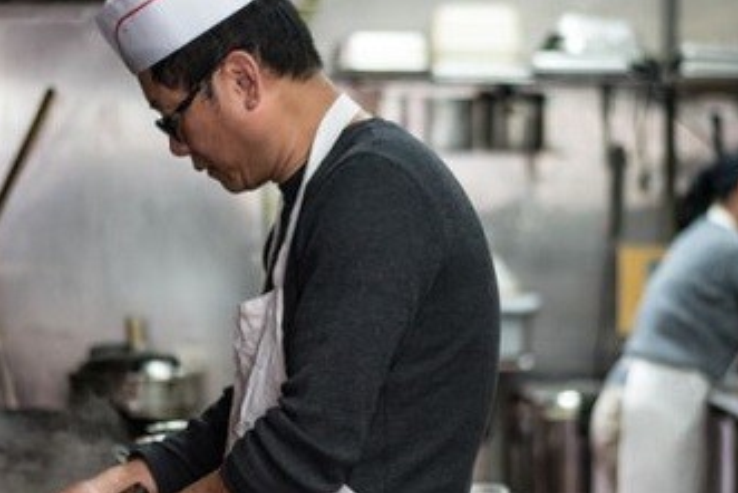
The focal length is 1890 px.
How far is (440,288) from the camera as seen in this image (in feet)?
8.40

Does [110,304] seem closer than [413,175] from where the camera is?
No

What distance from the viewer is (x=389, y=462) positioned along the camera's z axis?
255 cm

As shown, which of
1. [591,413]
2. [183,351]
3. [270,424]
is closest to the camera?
[270,424]

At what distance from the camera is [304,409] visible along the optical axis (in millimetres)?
2384

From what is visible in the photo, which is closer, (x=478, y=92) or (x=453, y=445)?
(x=453, y=445)

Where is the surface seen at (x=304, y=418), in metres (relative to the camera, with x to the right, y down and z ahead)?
(-0.08, 0.22, 2.38)

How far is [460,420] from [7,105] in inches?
130

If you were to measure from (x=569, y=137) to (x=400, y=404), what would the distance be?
5.41 meters

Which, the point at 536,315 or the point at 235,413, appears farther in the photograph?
the point at 536,315

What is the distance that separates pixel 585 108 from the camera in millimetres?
7860

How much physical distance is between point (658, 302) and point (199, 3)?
3662 mm

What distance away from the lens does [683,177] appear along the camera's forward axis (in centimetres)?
784

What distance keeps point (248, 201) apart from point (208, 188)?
0.42 ft

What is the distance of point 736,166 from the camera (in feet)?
19.5

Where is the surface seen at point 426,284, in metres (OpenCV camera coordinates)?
(0.08, 0.05, 2.50)

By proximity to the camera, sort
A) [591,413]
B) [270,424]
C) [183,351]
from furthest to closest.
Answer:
[591,413]
[183,351]
[270,424]

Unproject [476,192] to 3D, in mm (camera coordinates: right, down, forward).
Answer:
(444, -222, 7844)

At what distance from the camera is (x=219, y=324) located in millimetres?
5603

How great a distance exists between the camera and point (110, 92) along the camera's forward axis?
559 cm

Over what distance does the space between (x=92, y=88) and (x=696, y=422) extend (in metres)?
2.12

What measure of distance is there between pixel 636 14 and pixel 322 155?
5.48 meters

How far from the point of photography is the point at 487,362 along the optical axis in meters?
2.61
